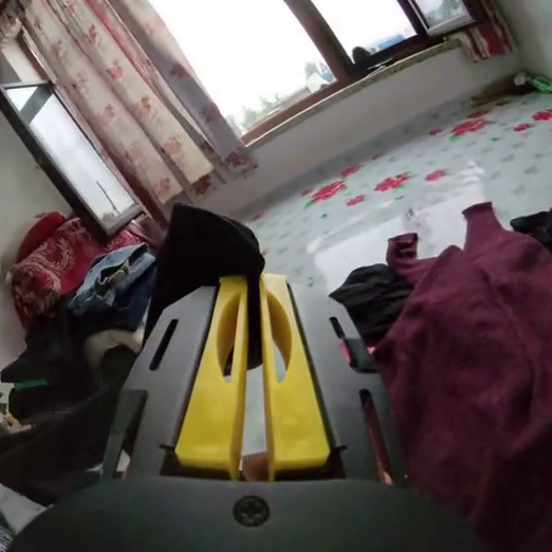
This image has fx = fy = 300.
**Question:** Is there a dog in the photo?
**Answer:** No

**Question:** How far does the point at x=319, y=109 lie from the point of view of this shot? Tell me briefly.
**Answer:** 1.72 m.

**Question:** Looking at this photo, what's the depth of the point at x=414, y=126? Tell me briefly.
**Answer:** Looks like 1.66 m.

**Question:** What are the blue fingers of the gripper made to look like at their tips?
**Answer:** The gripper's fingers are yellow, not blue.

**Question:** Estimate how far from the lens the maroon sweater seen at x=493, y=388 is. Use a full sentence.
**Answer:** The camera is 0.35 m from the maroon sweater seen at x=493, y=388.

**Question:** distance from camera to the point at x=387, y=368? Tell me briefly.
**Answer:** About 0.53 m.

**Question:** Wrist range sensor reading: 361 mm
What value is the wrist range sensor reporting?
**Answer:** The wrist range sensor is reporting 361 mm.

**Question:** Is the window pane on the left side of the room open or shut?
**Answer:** Open

